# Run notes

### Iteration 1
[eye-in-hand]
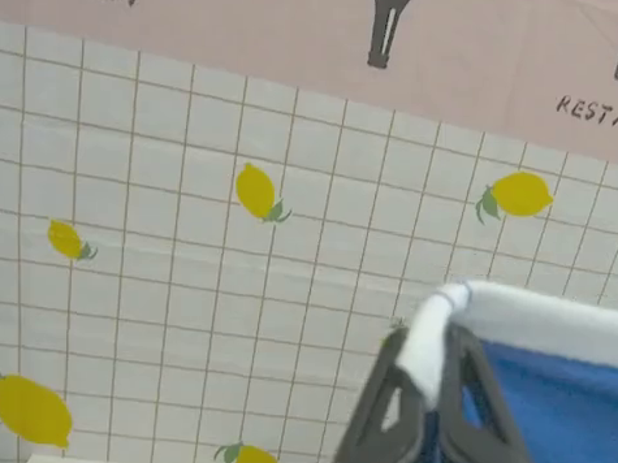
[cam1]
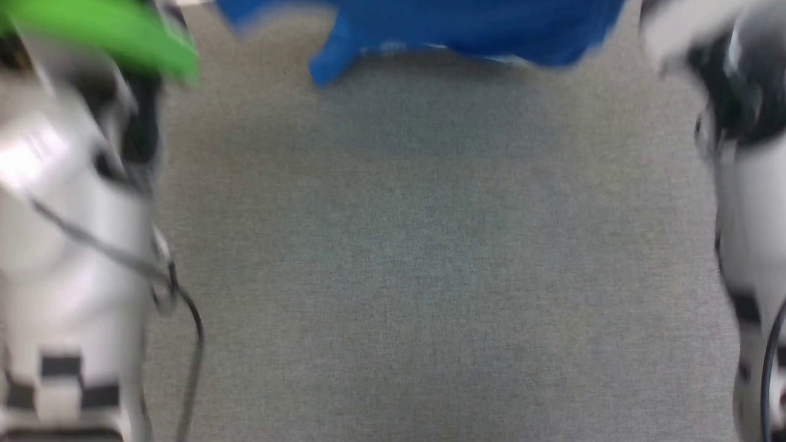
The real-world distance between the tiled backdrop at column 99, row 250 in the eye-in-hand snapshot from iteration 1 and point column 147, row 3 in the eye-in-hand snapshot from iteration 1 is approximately 24.4 cm.
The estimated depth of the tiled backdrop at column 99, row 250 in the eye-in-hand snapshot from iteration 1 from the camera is 68.9 cm.

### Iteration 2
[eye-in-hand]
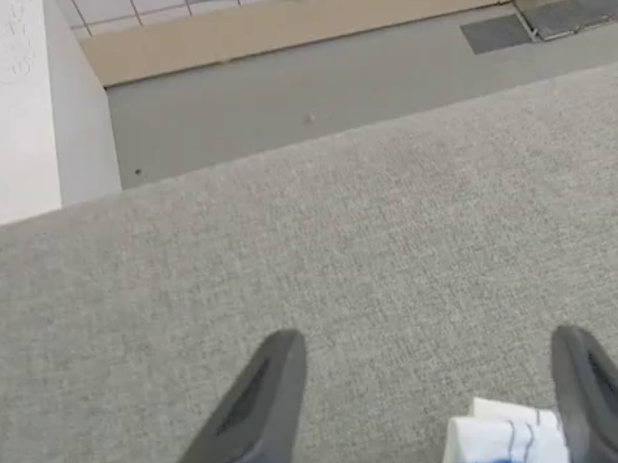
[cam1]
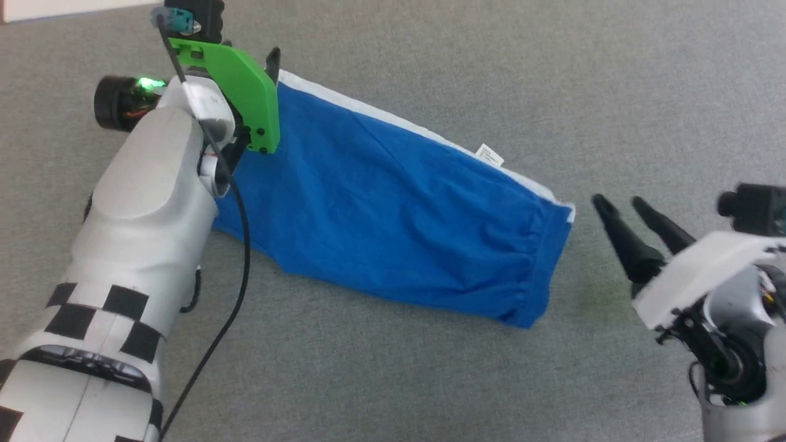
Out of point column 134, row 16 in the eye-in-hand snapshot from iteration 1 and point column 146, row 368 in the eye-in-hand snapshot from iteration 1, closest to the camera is point column 134, row 16 in the eye-in-hand snapshot from iteration 1.
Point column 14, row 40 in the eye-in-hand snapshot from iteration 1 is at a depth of 62.9 cm.
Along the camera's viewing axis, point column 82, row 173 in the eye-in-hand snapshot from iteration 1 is 66.5 cm out.
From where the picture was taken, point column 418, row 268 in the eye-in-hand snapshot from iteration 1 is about 70.4 cm away.
